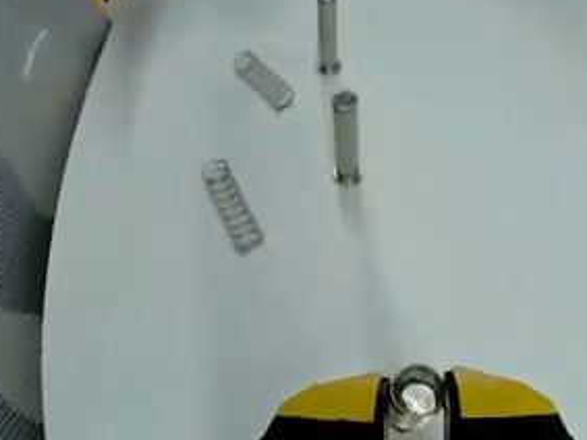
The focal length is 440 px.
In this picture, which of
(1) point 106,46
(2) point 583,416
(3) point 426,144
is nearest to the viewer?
(2) point 583,416

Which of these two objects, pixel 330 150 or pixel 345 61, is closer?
pixel 330 150

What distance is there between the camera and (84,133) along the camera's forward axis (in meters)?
0.282

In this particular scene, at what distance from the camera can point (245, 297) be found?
210 millimetres

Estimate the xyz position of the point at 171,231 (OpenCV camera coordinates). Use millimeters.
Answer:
(-67, 7, 234)

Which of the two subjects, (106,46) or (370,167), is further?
(106,46)

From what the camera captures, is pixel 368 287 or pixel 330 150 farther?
pixel 330 150

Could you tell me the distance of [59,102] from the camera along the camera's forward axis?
0.301 meters

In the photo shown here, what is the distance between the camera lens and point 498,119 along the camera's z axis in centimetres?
24.7

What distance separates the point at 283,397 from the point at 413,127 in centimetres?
16.8

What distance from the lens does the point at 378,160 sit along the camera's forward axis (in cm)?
24.1

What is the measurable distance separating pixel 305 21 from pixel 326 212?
174mm

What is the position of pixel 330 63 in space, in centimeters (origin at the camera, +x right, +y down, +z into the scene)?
(2.2, -10.1, 27.3)

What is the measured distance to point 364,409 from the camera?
88 mm

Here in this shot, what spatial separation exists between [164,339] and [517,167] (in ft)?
0.696

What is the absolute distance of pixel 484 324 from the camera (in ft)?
0.610

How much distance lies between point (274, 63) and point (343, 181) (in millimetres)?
113

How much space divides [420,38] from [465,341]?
222 mm

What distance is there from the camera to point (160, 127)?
0.902ft

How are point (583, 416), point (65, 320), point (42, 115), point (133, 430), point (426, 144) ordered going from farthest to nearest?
point (42, 115) > point (426, 144) > point (65, 320) > point (133, 430) > point (583, 416)

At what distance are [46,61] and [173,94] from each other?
12.0 centimetres

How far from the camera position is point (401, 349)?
0.187 metres

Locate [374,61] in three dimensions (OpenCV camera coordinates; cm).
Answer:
(5.3, -10.9, 28.5)
